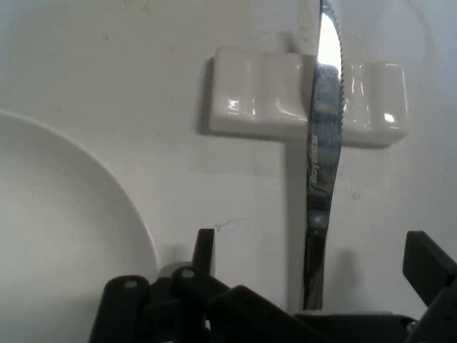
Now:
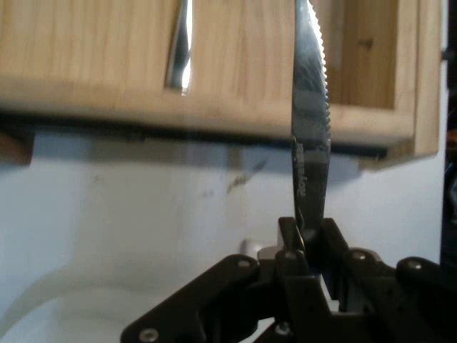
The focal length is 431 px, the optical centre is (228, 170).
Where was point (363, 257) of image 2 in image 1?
on the gripper
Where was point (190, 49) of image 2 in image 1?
out of view
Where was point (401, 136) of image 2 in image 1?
out of view
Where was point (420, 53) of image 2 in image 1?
out of view
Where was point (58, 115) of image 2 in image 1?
out of view
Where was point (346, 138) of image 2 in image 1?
out of view
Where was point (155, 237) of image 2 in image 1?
[65, 58]
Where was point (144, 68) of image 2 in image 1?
out of view
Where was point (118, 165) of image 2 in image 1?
out of view
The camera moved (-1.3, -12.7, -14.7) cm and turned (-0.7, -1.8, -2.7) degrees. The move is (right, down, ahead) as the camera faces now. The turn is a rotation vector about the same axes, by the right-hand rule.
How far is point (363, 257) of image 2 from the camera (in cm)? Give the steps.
In image 1: it moves with the camera, so can't triangulate
Depth ≈ 13.9 cm
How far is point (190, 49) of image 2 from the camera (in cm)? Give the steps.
In image 1: out of view, so can't triangulate
Depth ≈ 37.9 cm
